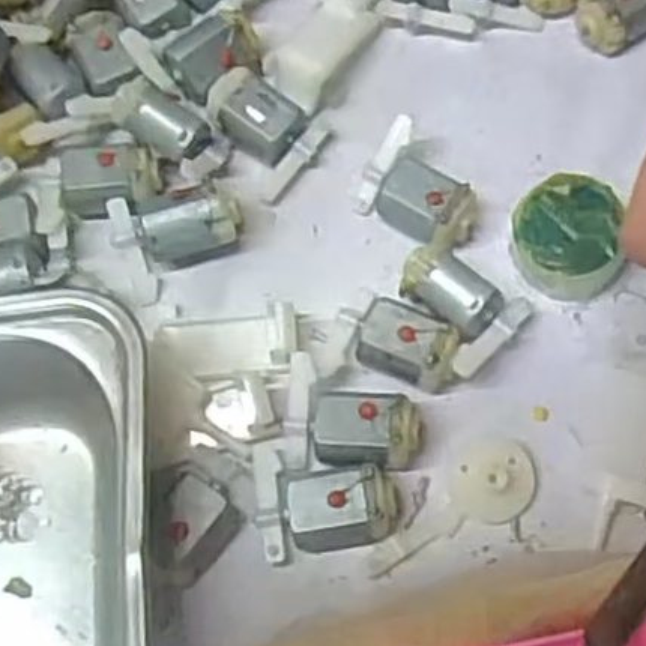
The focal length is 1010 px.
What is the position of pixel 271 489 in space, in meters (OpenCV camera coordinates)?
(-0.013, 0.044, 0.266)

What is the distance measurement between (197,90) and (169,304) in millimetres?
69

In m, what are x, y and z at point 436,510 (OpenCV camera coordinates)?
(0.031, 0.050, 0.268)

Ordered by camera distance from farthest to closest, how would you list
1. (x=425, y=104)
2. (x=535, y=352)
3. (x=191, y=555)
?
(x=425, y=104) → (x=535, y=352) → (x=191, y=555)

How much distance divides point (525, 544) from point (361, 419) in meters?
0.055

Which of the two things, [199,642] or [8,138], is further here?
[8,138]

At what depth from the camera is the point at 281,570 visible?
26.4 centimetres

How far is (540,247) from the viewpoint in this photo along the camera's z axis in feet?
0.914

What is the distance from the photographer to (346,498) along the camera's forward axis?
25.6cm

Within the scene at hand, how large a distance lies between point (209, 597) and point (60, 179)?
13.0 centimetres

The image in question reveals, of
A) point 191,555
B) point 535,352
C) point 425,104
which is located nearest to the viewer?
point 191,555

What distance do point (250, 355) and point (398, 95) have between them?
0.099 meters

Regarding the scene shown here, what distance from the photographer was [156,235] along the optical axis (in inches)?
11.43

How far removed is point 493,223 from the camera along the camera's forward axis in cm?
29.9

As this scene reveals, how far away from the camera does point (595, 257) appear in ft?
0.905

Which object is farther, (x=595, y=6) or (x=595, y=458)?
(x=595, y=6)

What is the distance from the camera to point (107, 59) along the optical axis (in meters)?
0.317

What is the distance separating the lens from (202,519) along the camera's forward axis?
25.9 cm

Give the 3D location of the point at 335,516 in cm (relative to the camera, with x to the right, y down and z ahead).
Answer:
(0.3, 4.9, 25.5)

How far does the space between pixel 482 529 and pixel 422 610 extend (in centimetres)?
4.5

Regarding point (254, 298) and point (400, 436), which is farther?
point (254, 298)

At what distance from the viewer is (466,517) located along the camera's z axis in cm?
26.5

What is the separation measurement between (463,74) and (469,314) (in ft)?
0.302
